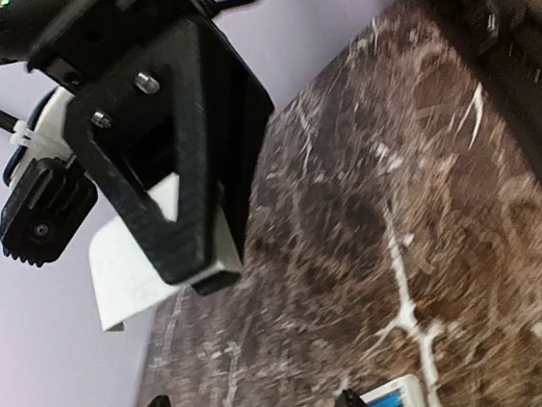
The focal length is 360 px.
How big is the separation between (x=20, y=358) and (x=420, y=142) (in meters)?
0.73

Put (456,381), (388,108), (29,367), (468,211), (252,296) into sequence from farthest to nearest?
(29,367), (252,296), (388,108), (468,211), (456,381)

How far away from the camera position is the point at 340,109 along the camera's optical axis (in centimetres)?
43.4

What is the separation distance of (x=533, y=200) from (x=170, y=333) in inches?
22.67

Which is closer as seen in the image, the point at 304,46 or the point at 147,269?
the point at 147,269

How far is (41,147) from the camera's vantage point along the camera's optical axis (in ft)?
0.47

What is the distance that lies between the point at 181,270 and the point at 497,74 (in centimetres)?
28.0

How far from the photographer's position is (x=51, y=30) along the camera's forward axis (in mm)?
105

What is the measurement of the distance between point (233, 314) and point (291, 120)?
30.8cm

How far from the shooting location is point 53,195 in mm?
145

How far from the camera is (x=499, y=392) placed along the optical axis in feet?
0.47

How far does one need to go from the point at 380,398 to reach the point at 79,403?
61.6 cm

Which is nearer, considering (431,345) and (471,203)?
(431,345)

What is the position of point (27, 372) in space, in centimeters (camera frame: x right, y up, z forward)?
(-45.7, -31.5, 50.9)

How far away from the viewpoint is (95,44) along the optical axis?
0.10 metres

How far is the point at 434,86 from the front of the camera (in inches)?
11.79

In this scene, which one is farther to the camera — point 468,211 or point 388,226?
point 388,226

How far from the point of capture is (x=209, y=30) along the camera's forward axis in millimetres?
106

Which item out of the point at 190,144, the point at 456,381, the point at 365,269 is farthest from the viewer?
the point at 365,269

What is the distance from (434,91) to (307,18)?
321 mm

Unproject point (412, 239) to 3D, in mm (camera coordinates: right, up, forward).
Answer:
(105, -26, 250)

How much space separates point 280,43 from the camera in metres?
0.57

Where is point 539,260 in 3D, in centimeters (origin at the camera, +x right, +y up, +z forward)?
(15.0, -2.9, 15.9)
